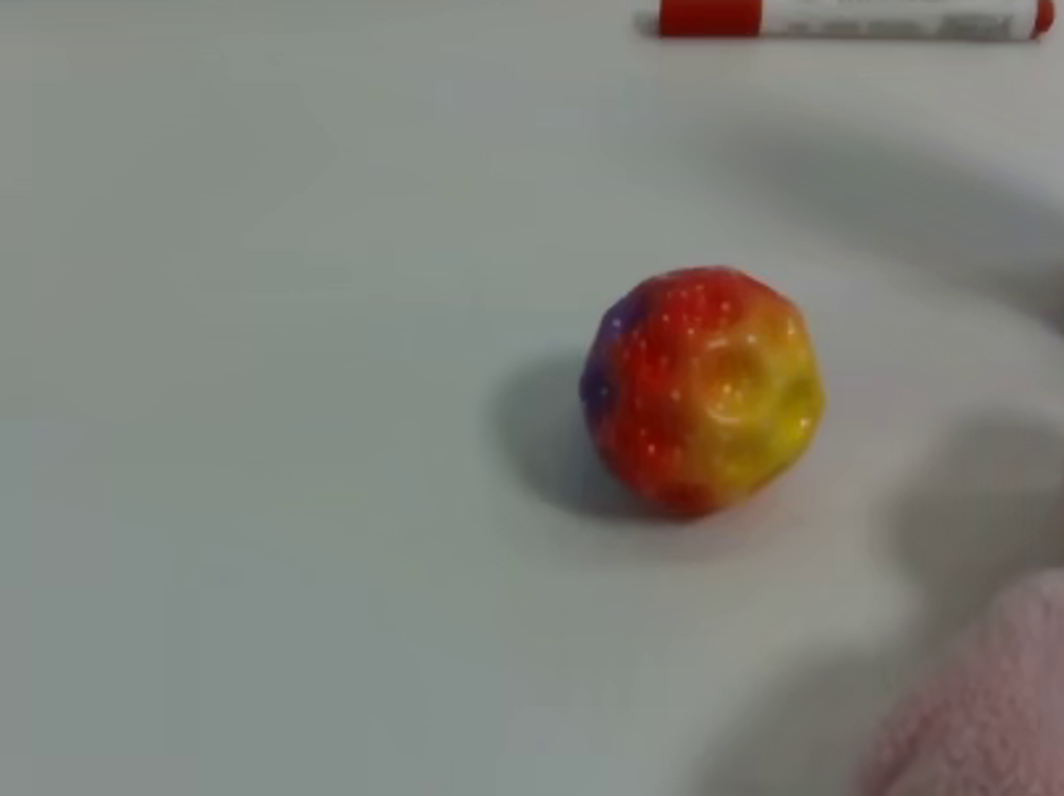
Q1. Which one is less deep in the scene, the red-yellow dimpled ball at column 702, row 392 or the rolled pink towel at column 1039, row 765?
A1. rolled pink towel

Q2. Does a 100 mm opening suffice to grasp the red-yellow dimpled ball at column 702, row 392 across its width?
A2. yes

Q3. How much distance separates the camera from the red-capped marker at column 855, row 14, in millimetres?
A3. 613

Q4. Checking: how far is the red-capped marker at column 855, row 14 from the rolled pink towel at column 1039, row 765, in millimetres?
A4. 367

